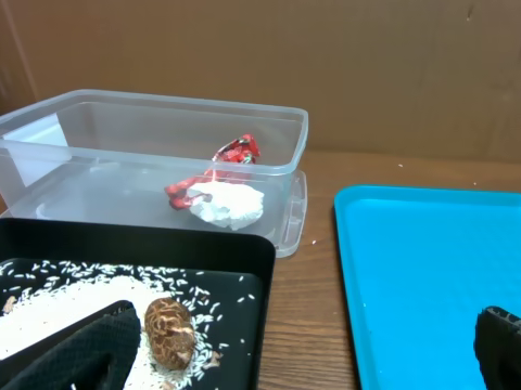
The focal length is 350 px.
Euclidean distance to the black tray located at (10,238) from fingertips (inches) ... 14
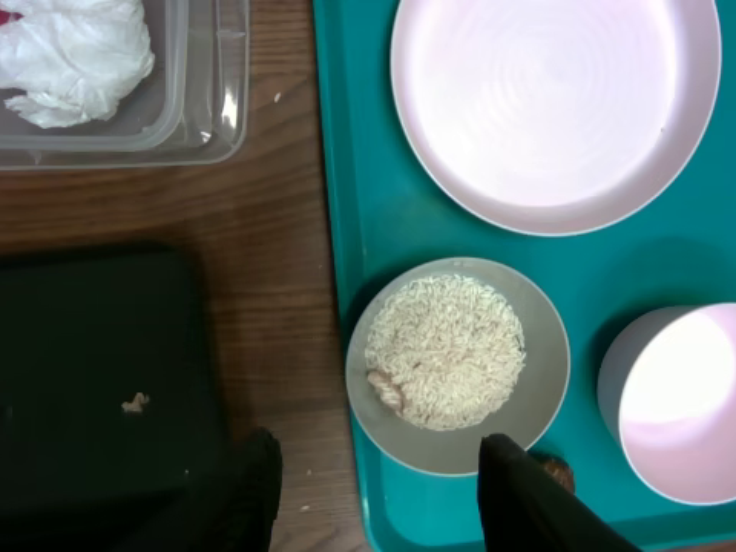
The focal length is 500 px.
Euclidean distance to the white plate located at (555,91) from fingertips (inches) ... 10
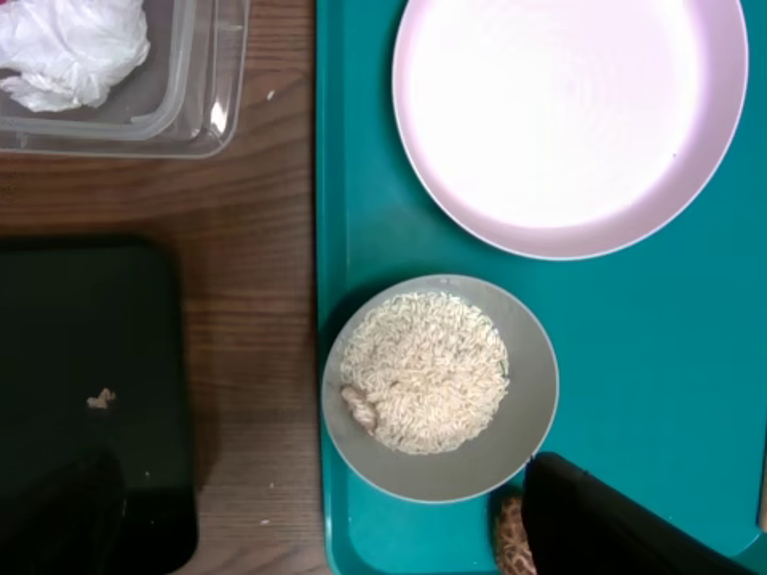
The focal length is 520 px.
Euclidean distance to the pale pink plate located at (571,98) from fingertips (inches) ... 11
